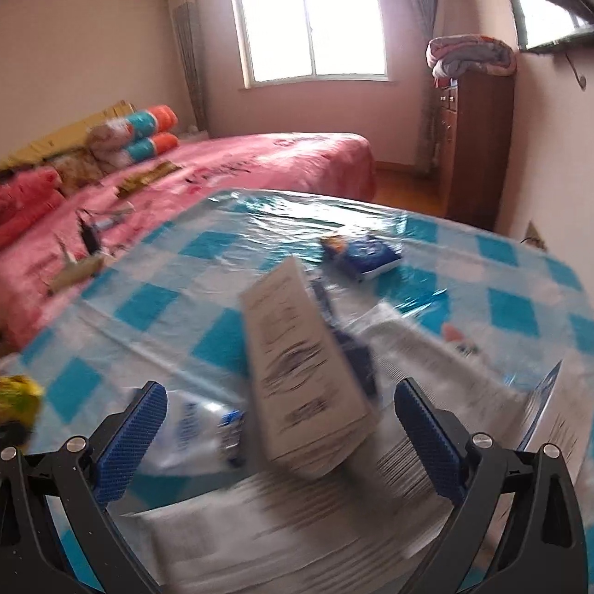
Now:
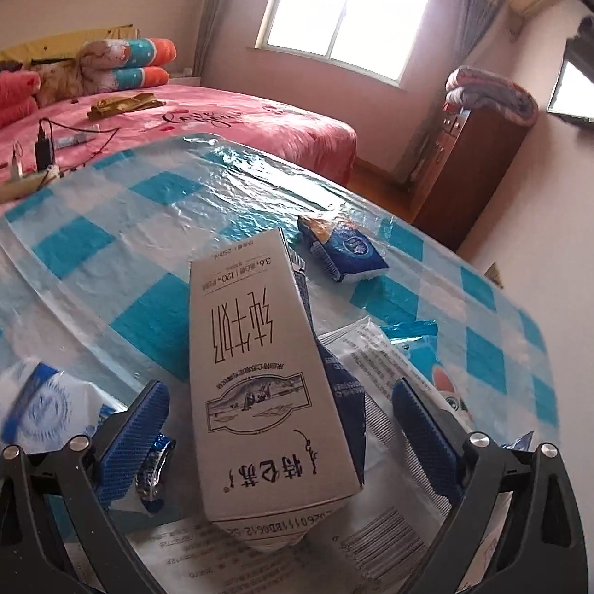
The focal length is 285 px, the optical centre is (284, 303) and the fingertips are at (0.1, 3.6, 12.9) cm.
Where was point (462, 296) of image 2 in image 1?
[481, 262]
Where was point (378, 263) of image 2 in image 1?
[391, 257]
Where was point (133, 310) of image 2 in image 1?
[205, 340]
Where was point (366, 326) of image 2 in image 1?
[377, 307]
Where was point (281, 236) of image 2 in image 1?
[296, 259]
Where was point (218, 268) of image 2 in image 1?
[261, 294]
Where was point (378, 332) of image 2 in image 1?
[387, 309]
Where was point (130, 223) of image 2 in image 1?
[187, 279]
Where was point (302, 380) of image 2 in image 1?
[321, 347]
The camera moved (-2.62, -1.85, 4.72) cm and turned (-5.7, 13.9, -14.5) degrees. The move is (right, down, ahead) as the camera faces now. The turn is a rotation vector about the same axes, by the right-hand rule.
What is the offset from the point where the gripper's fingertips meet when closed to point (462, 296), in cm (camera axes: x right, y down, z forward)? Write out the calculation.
In image 1: (481, 262)
Lens distortion: too large to triangulate
Depth ~ 25.4 cm
Right of the camera ~ 18.6 cm
Down from the camera ~ -0.7 cm
Offset = (right, down, depth) - fingertips = (18.6, -0.7, 25.4) - (0.1, 3.6, 12.9) = (18.5, -4.3, 12.5) cm
Between the fingers? no
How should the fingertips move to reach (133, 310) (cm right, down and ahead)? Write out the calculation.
In image 1: (205, 340)
Lens distortion: large, but it mostly cancels out here
Corrected for the turn = (205, 340) rotated by (5.7, -13.9, 14.5) degrees = (121, 282)
Disparity in y = 282 - 310 = -28 px
Pixels from centre = 282 - 303 = -21 px
Depth = (focal length * move down - pixels from centre * move ahead) / disparity = (285 * (-1.85) - (-21) * 4.72) / (-28) = (-527.25 - (-99.12)) / (-28) = -428.13 / (-28) = 15.3 cm
Right of the camera ~ -9.0 cm
Down from the camera ~ 0.4 cm
Offset = (right, down, depth) - fingertips = (-9.0, 0.4, 15.3) - (0.1, 3.6, 12.9) = (-9.1, -3.2, 2.4) cm
Between the fingers? no
